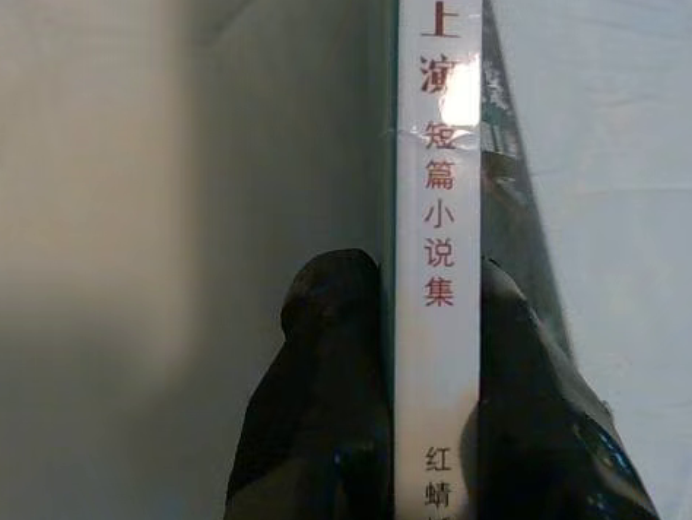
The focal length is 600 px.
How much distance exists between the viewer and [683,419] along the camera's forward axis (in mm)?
204

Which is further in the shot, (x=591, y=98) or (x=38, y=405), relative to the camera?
(x=591, y=98)

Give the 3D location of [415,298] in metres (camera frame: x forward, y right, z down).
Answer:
(0.063, 0.007, 0.004)

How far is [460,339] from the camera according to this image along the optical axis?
63 mm

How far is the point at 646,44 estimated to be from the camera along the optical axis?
0.804 feet

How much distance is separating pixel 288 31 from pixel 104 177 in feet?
0.205

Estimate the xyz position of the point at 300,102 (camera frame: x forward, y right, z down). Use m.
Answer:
(0.155, -0.012, -0.041)

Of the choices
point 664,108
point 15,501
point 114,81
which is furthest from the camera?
point 664,108

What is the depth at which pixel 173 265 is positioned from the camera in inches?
5.32

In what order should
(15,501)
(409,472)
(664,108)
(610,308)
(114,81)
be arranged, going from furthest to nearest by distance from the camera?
1. (664,108)
2. (610,308)
3. (114,81)
4. (15,501)
5. (409,472)

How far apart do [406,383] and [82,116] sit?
108 millimetres

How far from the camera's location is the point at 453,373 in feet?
0.208

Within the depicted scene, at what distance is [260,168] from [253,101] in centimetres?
1.8

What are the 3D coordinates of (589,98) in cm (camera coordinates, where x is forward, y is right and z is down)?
(22.0, 9.1, -6.0)

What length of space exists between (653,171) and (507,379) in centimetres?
19.6

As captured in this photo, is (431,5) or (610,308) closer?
(431,5)

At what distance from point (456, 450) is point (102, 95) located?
0.382 ft

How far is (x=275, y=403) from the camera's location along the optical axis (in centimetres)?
6.4

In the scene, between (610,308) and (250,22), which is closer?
(250,22)

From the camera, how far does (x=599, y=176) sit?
0.212 meters

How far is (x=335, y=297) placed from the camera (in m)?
0.077

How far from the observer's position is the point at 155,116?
14.1 cm

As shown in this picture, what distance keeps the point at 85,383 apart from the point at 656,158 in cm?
21.2
